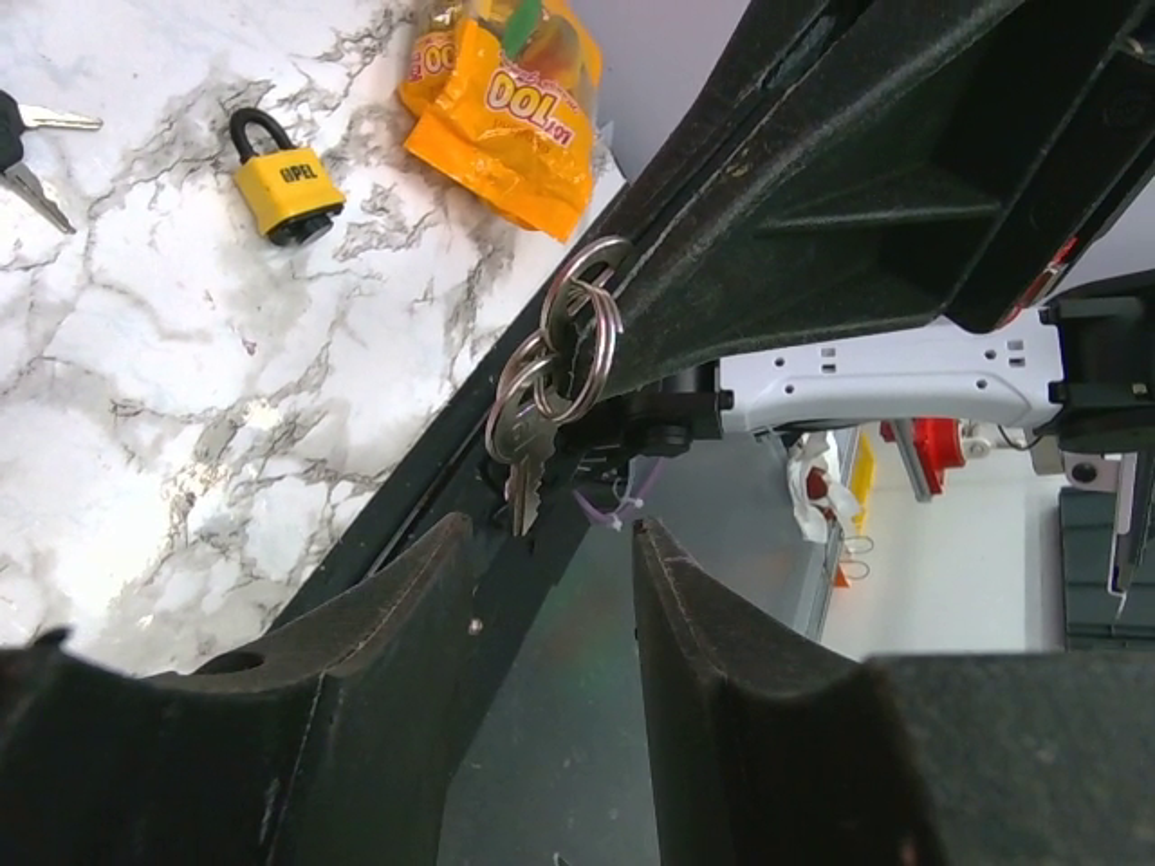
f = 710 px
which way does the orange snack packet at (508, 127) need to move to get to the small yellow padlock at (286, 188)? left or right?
left

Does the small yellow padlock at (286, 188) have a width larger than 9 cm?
no

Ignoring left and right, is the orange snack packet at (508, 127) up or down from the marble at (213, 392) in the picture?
up

